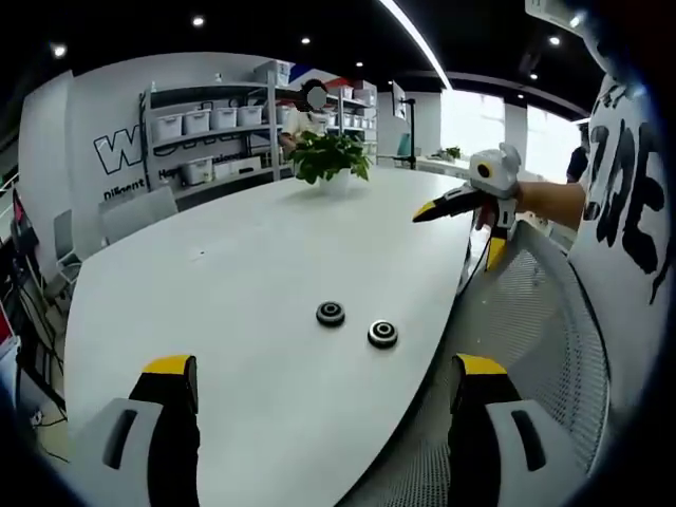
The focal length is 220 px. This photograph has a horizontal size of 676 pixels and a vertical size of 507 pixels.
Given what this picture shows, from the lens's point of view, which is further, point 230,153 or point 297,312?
point 230,153

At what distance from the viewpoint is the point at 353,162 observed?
2.916 feet

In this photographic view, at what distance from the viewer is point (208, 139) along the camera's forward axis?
7.145 feet

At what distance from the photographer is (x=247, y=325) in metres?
0.328

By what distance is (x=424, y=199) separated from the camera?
935 millimetres

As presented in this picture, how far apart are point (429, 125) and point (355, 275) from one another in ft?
17.975

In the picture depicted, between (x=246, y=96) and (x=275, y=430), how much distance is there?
324.6 centimetres

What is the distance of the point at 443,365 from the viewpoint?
0.273 meters

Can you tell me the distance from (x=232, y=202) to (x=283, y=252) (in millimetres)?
650

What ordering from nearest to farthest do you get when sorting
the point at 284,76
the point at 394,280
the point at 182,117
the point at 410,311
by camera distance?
the point at 410,311
the point at 394,280
the point at 182,117
the point at 284,76

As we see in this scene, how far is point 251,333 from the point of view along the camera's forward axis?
0.315 meters

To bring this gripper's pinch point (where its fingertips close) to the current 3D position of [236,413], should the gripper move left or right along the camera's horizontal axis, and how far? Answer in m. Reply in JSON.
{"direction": "left", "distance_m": 0.120}

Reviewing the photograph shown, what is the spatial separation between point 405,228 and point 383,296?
1.070ft

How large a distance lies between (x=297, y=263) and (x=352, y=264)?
12.1 cm

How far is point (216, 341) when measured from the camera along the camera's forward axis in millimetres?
295

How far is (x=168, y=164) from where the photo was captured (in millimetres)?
1907

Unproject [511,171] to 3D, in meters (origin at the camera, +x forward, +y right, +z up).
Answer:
(0.231, 0.258, 0.124)

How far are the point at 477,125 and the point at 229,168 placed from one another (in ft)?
17.022

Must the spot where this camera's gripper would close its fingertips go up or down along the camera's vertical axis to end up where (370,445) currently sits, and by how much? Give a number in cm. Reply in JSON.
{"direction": "down", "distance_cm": 14.0}

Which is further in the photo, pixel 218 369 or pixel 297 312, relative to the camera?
pixel 297 312

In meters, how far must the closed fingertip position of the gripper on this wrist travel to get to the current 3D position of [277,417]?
0.165

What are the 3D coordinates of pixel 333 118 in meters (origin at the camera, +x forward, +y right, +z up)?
(3.234, -0.017, 2.314)

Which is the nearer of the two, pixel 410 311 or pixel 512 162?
pixel 512 162

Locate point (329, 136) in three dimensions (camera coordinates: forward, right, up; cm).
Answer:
(87.0, -2.3, 52.1)

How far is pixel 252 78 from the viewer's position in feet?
6.349

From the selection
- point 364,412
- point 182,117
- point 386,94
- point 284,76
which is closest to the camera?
point 364,412

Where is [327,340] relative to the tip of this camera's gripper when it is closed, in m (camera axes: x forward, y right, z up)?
(0.188, -0.013, -0.061)
